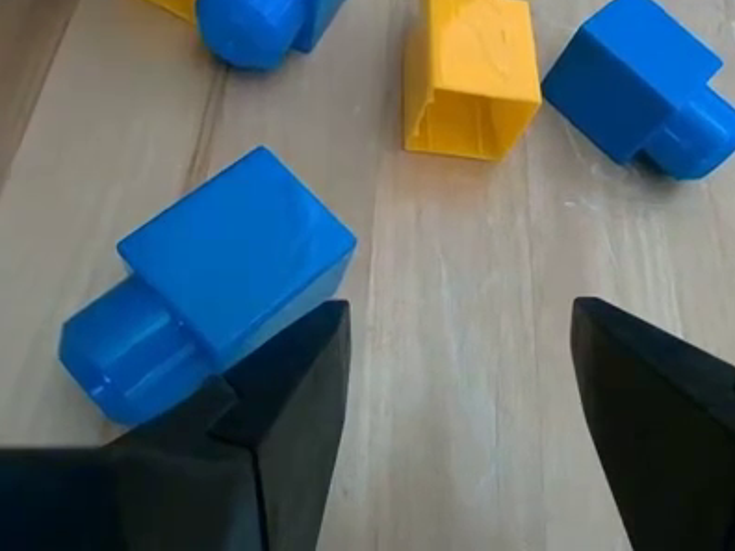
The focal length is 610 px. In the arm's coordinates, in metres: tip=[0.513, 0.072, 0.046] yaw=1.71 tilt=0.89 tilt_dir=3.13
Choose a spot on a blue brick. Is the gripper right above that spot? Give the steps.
Blue brick: pixel (216, 284)
Where the gripper would land: (409, 386)
Offset right in the image ≈ -0.045 m
Offset up in the image ≈ 0.008 m
Image right, in the arm's axes = (cos(yaw), sin(yaw)) = (cos(1.71), sin(1.71)) = (-0.139, 0.990)
Image up, in the arm's axes = (-sin(yaw), cos(yaw)) = (-0.990, -0.139)
Move = offset right × image right + offset up × image up = -0.045 × (-0.139, 0.990) + 0.008 × (-0.990, -0.139) = (-0.002, -0.046) m
New position = tip + move = (0.513, 0.072) + (-0.002, -0.046) = (0.511, 0.026) m
Length of the move = √((-0.002)² + (-0.046)²) = 0.046 m
Lined up (within 0.02 m)? 0.046 ≥ 0.02, so no
